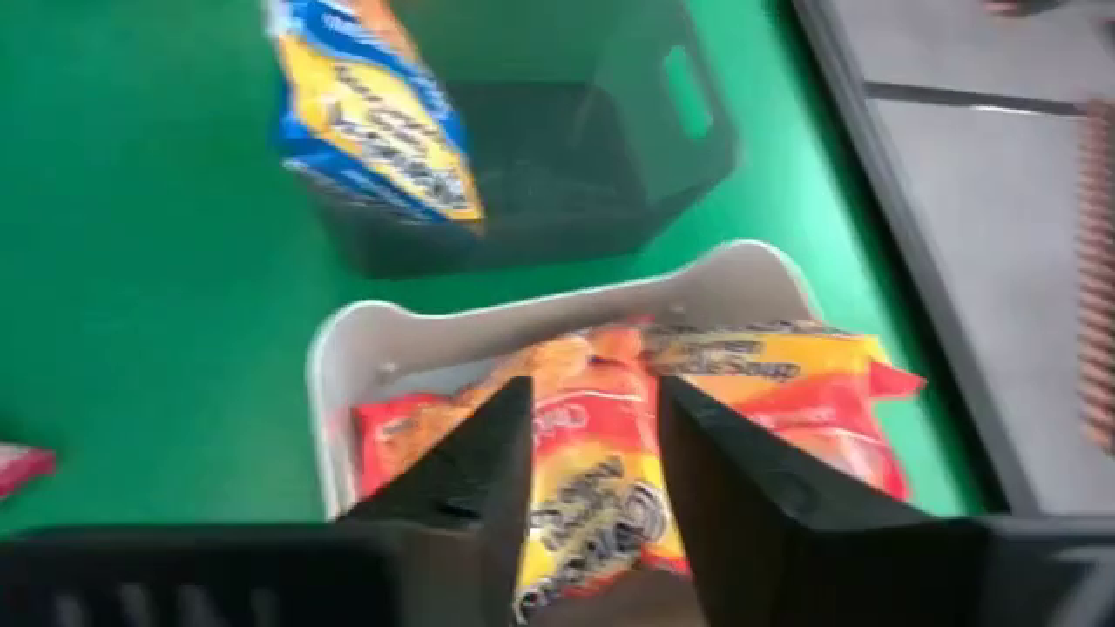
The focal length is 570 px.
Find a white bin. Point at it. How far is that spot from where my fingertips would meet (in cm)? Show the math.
Where the fingertips would meet: pixel (609, 408), depth ≈ 10.9 cm
White bin: pixel (389, 350), depth ≈ 23.2 cm
Forward = object depth − fingertip depth = 23.2 − 10.9 = 12.3 cm
Right of the fingertips ≈ -7.8 cm
Down from the fingertips ≈ -0.2 cm
Straight-line distance = √(forward² + right² + down²) = √(12.3² + (-7.8)² + (-0.2)²) = 14.6 cm
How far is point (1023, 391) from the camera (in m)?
1.445
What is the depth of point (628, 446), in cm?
19.0
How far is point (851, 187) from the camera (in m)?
0.383
